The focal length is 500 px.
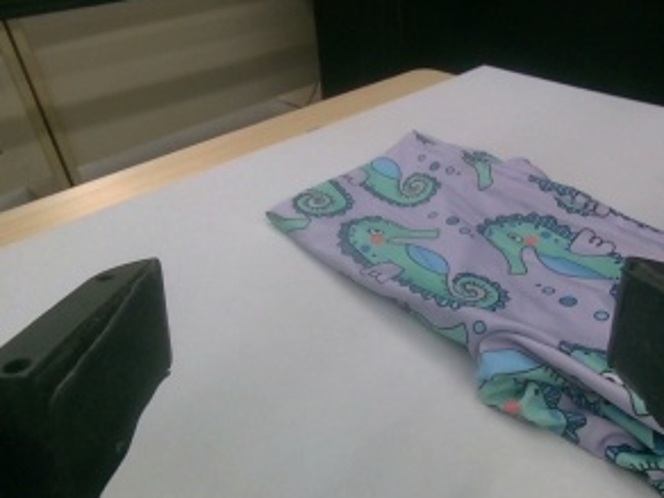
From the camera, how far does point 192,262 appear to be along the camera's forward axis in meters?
0.323

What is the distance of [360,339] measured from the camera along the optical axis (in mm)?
260

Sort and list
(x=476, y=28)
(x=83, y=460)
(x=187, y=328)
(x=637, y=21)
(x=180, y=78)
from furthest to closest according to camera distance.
(x=180, y=78) > (x=476, y=28) > (x=637, y=21) > (x=187, y=328) > (x=83, y=460)

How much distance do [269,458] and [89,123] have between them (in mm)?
1423

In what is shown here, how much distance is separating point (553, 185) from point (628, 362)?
0.840ft

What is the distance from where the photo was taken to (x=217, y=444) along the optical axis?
0.705ft

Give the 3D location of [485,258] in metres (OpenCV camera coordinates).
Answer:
(0.089, 0.005, 0.284)

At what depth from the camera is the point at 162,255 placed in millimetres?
331

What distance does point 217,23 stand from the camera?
151.9 centimetres

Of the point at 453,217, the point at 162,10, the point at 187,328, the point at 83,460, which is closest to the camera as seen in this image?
the point at 83,460

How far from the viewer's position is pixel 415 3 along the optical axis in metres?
1.362

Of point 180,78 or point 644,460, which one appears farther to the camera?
point 180,78

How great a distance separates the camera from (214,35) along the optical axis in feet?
5.003

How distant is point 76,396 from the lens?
0.066m

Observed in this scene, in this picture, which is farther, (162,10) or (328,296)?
(162,10)

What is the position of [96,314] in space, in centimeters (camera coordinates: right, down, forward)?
(-3.5, 1.0, 7.3)

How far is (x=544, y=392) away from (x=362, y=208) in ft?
0.584

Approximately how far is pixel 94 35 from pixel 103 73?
0.100 meters

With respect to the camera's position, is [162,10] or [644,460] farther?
[162,10]

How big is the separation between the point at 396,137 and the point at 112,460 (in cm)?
42.2

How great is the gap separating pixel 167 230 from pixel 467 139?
0.276m

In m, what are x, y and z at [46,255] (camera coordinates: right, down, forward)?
(-0.195, 0.005, 0.338)

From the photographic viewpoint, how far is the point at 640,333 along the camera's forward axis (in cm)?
8.5
